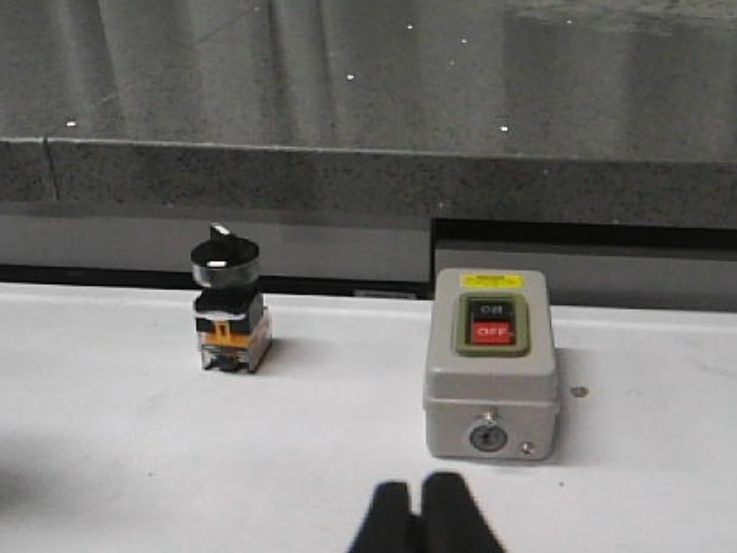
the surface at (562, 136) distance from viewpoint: 19.8 inches
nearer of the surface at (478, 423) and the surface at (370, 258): The surface at (478, 423)
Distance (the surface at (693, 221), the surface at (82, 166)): 13.7 inches
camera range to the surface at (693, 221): 18.6 inches
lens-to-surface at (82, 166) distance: 20.3 inches
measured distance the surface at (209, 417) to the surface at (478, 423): 5.4 inches
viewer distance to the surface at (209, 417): 17.0 inches
